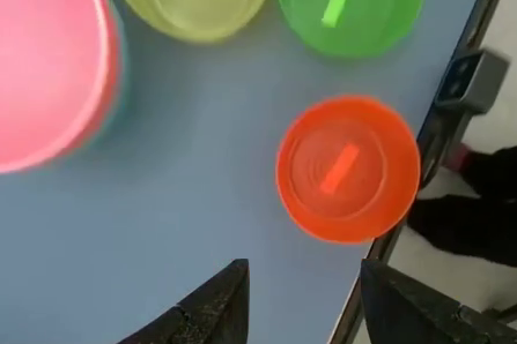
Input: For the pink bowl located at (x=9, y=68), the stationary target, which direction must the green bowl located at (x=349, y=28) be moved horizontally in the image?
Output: Left.
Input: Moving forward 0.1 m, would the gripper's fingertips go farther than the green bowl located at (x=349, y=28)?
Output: No.
